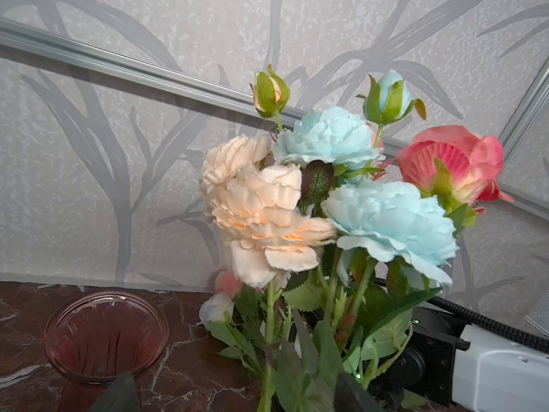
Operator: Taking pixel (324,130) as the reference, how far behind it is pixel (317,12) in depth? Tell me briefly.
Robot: From the camera, pixel (317,12) is more distant than pixel (324,130) by 34.4cm.
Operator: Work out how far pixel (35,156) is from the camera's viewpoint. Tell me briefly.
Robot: Pixel (35,156) sits 44.8cm from the camera.
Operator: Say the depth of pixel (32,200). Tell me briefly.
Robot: The camera sees pixel (32,200) at a depth of 47.1cm.
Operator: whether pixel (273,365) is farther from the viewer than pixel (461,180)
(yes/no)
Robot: no
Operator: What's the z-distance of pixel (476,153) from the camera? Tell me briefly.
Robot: The distance between the lens and pixel (476,153) is 24.5cm.
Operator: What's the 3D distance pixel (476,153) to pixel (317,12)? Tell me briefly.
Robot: Pixel (476,153) and pixel (317,12) are 39.9cm apart.
